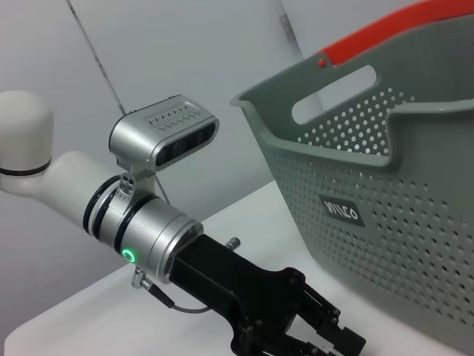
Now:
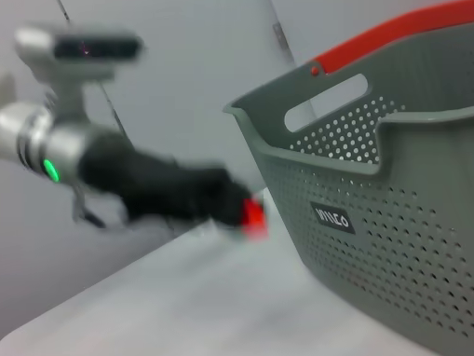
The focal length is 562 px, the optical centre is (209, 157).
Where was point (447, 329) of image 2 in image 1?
[458, 321]
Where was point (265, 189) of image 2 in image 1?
[273, 182]
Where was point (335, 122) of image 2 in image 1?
[343, 114]
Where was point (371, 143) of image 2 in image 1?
[379, 134]
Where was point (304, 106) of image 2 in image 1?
[311, 98]
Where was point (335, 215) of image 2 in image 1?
[344, 208]
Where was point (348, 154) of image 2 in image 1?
[357, 146]
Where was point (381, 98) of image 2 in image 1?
[390, 89]
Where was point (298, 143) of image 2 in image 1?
[306, 135]
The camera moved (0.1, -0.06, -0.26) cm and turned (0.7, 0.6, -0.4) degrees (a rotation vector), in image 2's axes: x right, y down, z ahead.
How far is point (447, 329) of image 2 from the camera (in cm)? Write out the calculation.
Same point in image 1: (458, 321)
Lens distortion: small
Without the rotation = (458, 321) rotated by (-0.7, -0.6, 0.4) degrees = (451, 329)
Parallax in x = 451 - 447 = 4 px, too small to triangulate
Estimated depth: about 37.5 cm
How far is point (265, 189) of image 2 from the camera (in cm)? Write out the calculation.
Same point in image 1: (273, 182)
Lens distortion: small
Without the rotation = (273, 182) rotated by (-0.7, -0.6, 0.4) degrees = (267, 189)
Parallax in x = 267 - 265 = 2 px, too small to triangulate
Estimated depth: about 90.2 cm
